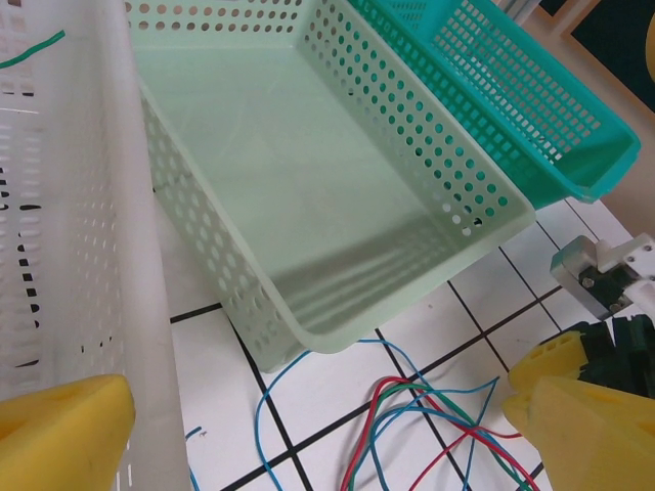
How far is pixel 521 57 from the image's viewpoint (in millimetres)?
535

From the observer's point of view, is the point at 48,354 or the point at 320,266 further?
the point at 320,266

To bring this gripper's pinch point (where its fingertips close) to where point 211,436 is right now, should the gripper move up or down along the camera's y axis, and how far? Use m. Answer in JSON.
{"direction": "down", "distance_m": 0.070}

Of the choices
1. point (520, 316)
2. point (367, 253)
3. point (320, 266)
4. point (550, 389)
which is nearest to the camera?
point (550, 389)

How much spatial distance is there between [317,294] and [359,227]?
0.272ft

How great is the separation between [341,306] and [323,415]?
8.0cm

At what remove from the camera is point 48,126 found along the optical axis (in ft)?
0.904

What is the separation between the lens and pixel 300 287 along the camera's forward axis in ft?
0.971

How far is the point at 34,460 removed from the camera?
0.065 meters

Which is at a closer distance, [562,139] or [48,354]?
[48,354]

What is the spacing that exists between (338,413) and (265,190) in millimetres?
180

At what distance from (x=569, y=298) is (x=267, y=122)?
1.197ft

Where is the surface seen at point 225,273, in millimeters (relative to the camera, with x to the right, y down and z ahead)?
(-58, 15, 236)

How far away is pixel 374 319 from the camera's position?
20.7cm

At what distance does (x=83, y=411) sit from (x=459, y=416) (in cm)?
27.7

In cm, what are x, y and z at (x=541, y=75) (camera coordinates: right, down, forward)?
(28.4, -22.7, 52.7)

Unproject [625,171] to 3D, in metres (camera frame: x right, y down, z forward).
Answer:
(0.306, -0.078, 0.408)

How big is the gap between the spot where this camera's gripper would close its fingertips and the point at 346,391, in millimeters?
186

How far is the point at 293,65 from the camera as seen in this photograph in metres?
0.446

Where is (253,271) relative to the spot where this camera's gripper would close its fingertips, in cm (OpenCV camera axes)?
(-3.6, -2.3, 10.0)

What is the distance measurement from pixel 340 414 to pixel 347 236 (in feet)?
0.472

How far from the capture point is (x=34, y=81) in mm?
268

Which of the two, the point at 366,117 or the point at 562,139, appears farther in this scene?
the point at 562,139

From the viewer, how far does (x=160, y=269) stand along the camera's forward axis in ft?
0.497

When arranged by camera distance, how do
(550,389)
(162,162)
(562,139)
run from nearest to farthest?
(550,389)
(162,162)
(562,139)

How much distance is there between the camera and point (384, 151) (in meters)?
0.422

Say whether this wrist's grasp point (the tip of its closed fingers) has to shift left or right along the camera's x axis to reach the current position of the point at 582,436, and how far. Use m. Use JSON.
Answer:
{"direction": "right", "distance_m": 0.047}
